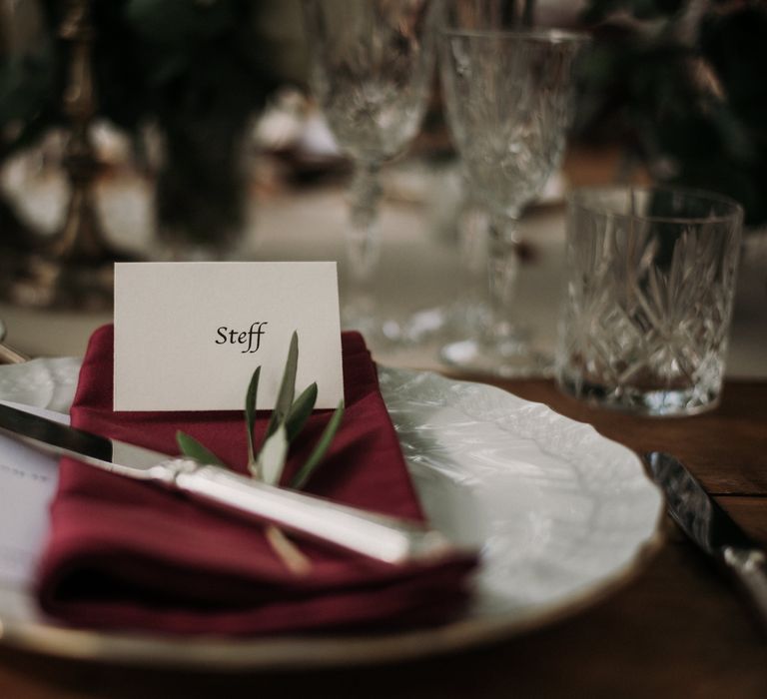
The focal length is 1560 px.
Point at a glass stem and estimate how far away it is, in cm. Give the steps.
Location: (502, 273)
Edges: (500, 338), (503, 216)
Apparent span = sqrt((503 - 500)**2 + (338 - 216)**2) = 122 px
Real span ~ 6.3 cm
Distance = focal length * real span / apparent span = 1560 * 6.3 / 122 = 80.6 cm
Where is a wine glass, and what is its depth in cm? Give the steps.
Location: (505, 160)
Edges: (496, 372), (511, 31)
Apparent span = sqrt((511 - 496)**2 + (372 - 31)**2) = 341 px
Real span ~ 16.9 cm
Distance = focal length * real span / apparent span = 1560 * 16.9 / 341 = 77.3 cm
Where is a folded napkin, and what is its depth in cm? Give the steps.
Location: (221, 550)
Edges: (53, 520), (472, 559)
Apparent span = sqrt((472 - 53)**2 + (559 - 520)**2) = 421 px
Real span ~ 12.6 cm
Distance = focal length * real span / apparent span = 1560 * 12.6 / 421 = 46.7 cm
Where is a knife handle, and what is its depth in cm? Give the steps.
Location: (310, 514)
Edges: (162, 464), (453, 550)
Apparent span = sqrt((453 - 162)**2 + (550 - 464)**2) = 303 px
Real span ~ 9.5 cm
Distance = focal length * real span / apparent span = 1560 * 9.5 / 303 = 48.9 cm
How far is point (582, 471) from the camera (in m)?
0.539
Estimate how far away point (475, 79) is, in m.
0.761
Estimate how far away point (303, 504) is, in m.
0.490
